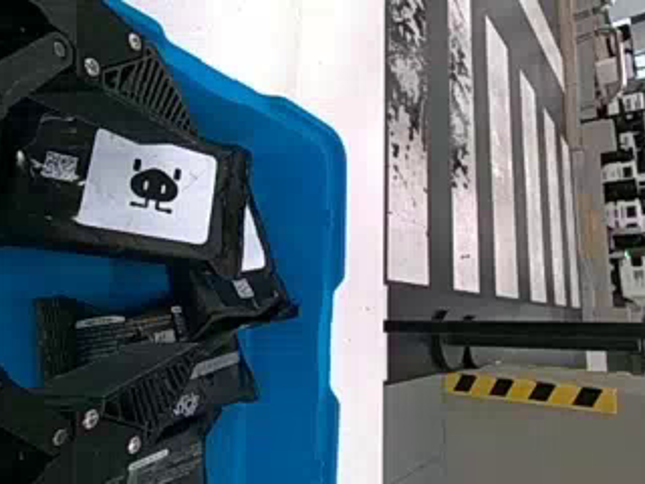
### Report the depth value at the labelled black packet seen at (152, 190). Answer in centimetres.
It's 25.2 cm away.

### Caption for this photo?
Gripper over packets in a blue bin

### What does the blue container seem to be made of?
It seems to be made of plastic.

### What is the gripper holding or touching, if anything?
It seems to be holding a black packet with a white label showing a pig-like face.

